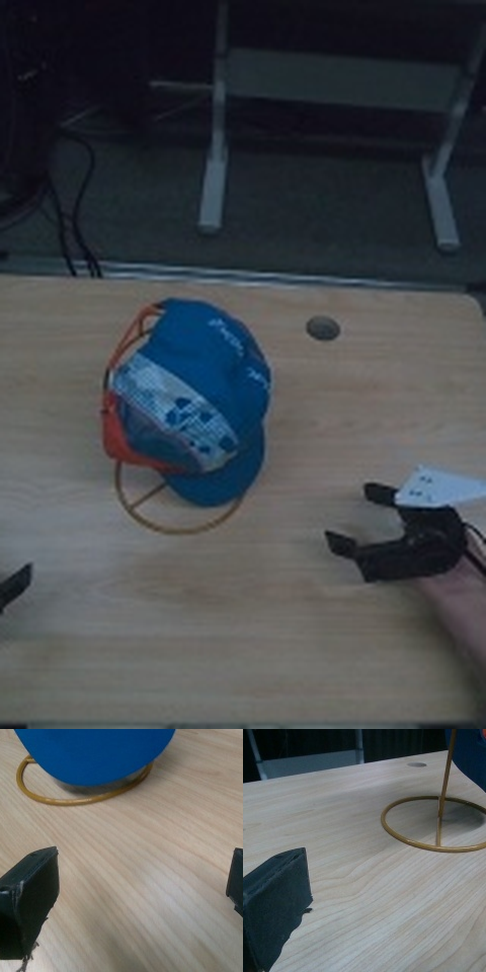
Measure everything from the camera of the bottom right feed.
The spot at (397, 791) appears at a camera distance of 15.5 in.
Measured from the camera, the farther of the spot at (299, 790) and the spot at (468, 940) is the spot at (299, 790).
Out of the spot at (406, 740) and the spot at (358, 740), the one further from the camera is the spot at (406, 740).
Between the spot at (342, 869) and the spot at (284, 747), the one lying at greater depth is the spot at (284, 747).
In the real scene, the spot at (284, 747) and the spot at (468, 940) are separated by 76.0 in, point to point.
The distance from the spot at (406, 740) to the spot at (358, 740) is 37.4 in.
